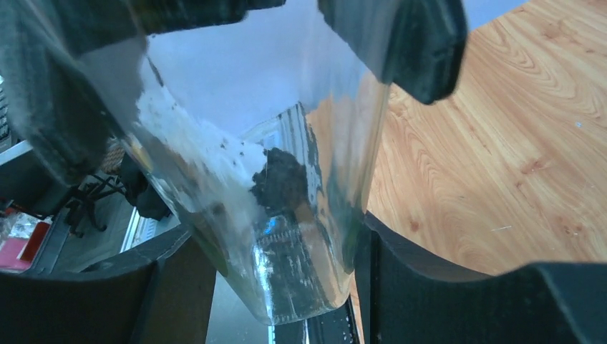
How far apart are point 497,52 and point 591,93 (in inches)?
6.45

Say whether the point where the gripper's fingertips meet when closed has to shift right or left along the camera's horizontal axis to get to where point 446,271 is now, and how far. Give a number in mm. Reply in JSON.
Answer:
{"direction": "right", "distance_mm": 39}

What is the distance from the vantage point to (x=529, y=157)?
1.340ft

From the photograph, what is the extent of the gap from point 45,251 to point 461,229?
344.3 centimetres

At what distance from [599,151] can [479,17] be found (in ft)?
1.147

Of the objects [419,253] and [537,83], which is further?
[537,83]

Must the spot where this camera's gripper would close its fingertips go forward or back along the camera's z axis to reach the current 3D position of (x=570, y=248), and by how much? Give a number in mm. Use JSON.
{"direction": "forward", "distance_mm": 185}

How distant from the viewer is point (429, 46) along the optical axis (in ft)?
0.163

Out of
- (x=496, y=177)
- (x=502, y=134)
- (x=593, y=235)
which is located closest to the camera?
(x=593, y=235)

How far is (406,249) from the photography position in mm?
89

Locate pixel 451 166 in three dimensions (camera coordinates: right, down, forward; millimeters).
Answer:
(226, -5, 460)

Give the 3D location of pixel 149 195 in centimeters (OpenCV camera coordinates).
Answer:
(-38.1, 6.3, 77.6)

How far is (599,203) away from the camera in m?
0.343

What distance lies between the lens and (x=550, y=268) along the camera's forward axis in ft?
0.113

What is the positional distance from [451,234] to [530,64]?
31.4 cm

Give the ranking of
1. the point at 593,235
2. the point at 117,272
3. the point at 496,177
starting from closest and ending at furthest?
1. the point at 117,272
2. the point at 593,235
3. the point at 496,177

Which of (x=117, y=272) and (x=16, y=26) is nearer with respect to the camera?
(x=16, y=26)

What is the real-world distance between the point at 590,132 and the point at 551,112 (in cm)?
5.4

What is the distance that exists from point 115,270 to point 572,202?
18.13 inches

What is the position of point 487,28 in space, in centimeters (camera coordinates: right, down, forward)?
(35.2, -26.8, 57.5)

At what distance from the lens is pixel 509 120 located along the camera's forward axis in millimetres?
451

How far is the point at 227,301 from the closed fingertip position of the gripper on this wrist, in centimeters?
45.0

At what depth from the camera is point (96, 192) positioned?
2.904 metres

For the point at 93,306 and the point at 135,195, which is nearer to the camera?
the point at 93,306

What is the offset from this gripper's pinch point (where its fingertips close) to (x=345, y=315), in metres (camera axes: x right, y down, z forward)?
(0.067, 0.179, 0.270)

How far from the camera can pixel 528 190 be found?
1.270ft

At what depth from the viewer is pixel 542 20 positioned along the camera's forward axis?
0.520 meters
